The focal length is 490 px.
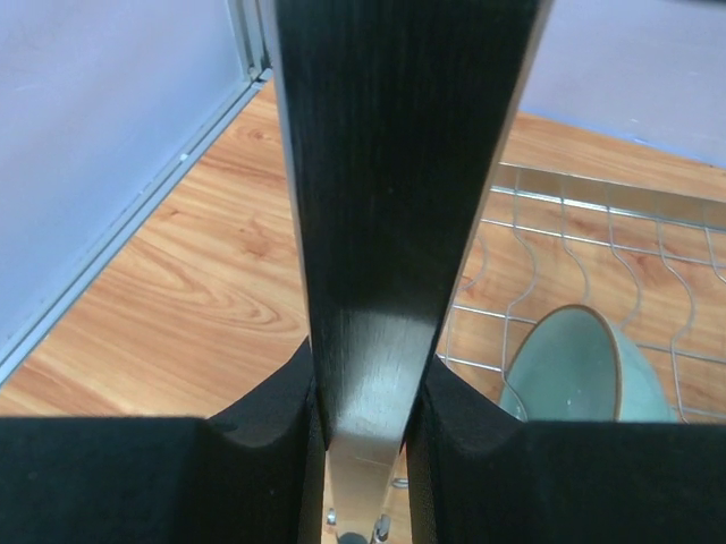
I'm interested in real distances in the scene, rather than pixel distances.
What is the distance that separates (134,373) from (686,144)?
557 millimetres

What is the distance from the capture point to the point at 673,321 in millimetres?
391

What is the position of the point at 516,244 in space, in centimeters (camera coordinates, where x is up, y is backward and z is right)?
(2.5, -43.5, 13.7)

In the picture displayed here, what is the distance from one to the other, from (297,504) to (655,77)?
52.3cm

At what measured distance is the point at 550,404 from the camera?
0.926 feet

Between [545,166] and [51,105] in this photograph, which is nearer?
[51,105]

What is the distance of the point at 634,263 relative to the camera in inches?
16.64

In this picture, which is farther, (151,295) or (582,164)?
(582,164)

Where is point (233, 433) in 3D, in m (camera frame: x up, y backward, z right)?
(-0.023, -0.071, -0.019)

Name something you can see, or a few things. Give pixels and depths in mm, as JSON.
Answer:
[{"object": "green bowl", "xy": [575, 368], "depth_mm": 264}]

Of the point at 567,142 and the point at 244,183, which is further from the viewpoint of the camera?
the point at 567,142

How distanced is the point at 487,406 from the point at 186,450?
0.06 metres

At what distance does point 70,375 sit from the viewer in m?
0.37

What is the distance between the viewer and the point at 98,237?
0.47 meters

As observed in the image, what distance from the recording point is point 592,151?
0.50 metres

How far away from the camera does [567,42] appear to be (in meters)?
0.46

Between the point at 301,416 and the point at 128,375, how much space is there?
33.3 centimetres

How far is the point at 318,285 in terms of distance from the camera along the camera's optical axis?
0.07 m
